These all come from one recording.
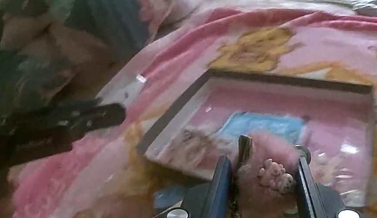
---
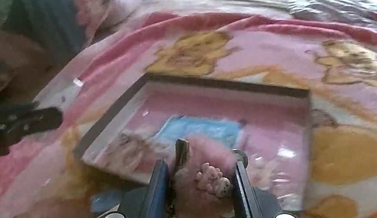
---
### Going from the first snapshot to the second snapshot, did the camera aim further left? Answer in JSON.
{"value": "no"}

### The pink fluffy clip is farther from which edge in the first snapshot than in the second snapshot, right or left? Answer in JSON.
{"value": "left"}

